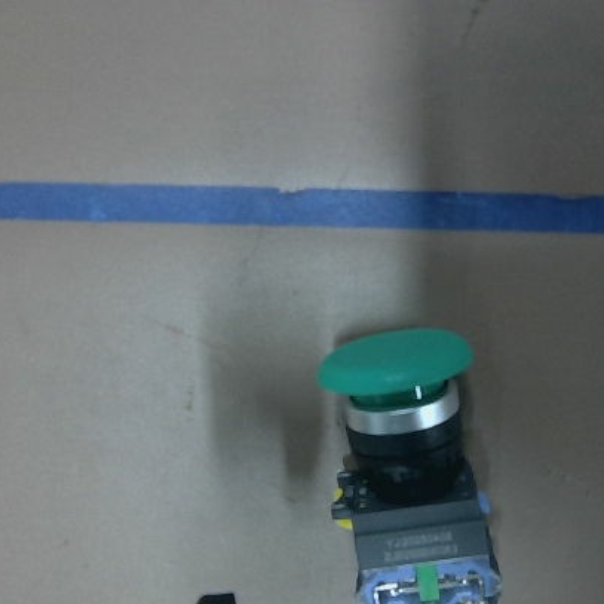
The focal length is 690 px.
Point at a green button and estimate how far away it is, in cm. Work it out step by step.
Pixel: (408, 362)
Endpoints: (319, 380), (473, 354)
Apparent size = √((473 − 319)² + (380 − 354)²) = 156 px
Actual size ≈ 3.7 cm
Depth = focal length × actual size / apparent size = 690 × 3.7 / 156 = 16.4 cm
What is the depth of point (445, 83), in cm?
17.5
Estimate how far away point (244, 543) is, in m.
0.202
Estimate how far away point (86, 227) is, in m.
0.183
